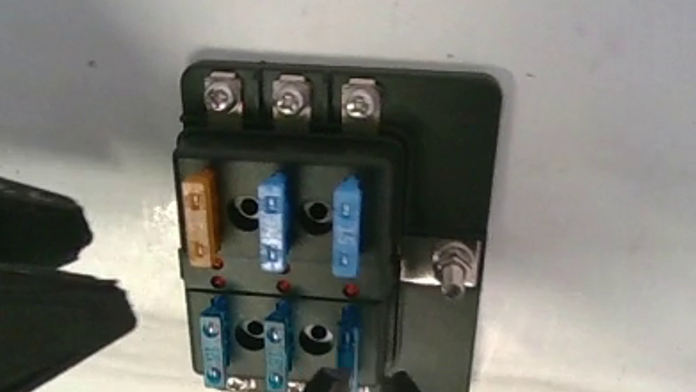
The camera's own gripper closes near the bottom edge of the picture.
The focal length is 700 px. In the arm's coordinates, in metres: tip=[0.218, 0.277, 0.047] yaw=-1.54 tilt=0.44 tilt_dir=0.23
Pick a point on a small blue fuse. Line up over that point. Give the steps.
Small blue fuse: at (214, 318)
Going straight down, the gripper lands at: (356, 355)
Offset right in the picture ~ -0.033 m
Offset up in the picture ~ 0.009 m
Picture right, in the arm's axes = (cos(yaw), sin(yaw)) = (cos(-1.54), sin(-1.54)) = (0.031, -1.000)
Picture up, in the arm's axes = (-sin(yaw), cos(yaw)) = (1.000, 0.031)
Move = offset right * picture right + offset up * picture up = -0.033 * (0.031, -1.000) + 0.009 * (1.000, 0.031) = (0.008, 0.033) m
Goal = tip + move = (0.218, 0.277) + (0.008, 0.033) = (0.226, 0.310) m
Distance to move = sqrt(0.008**2 + 0.033**2) = 0.034 m
Already lined up (within 0.02 m)? 0.034 >= 0.02, so no
